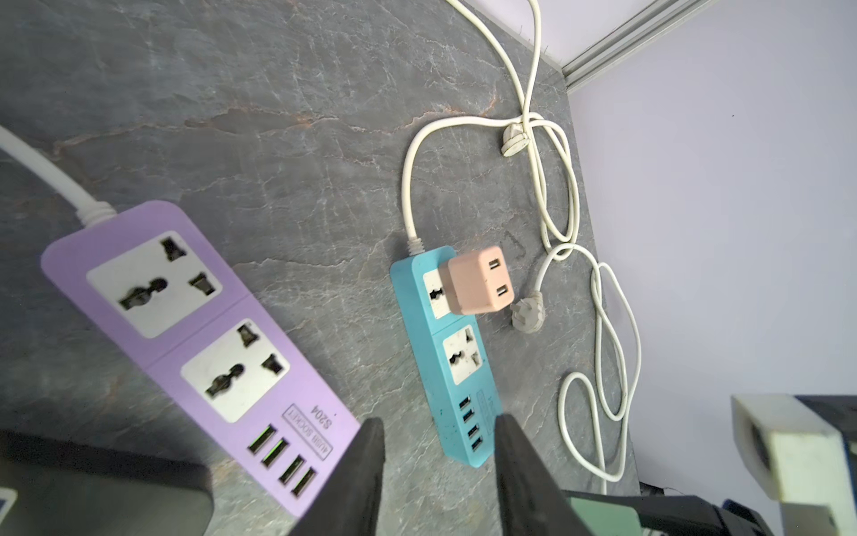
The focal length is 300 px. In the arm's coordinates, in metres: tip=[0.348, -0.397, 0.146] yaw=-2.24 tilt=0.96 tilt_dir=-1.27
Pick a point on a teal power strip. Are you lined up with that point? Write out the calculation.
Teal power strip: at (444, 336)
Going straight down, the gripper lands at: (319, 402)
Offset right in the picture ≈ 0.090 m
Offset up in the picture ≈ 0.036 m
Picture right, in the arm's axes = (cos(yaw), sin(yaw)) = (cos(-2.24), sin(-2.24)) = (-0.620, -0.784)
Picture up, in the arm's axes = (-sin(yaw), cos(yaw)) = (0.784, -0.620)
Move = offset right * picture right + offset up * picture up = 0.090 * (-0.620, -0.784) + 0.036 * (0.784, -0.620) = (-0.028, -0.093) m
New position = tip + move = (0.348, -0.397) + (-0.028, -0.093) = (0.320, -0.490) m
Distance to move = sqrt((-0.028)^2 + (-0.093)^2) = 0.097 m
Lined up (within 0.02 m)? 0.097 >= 0.02, so no
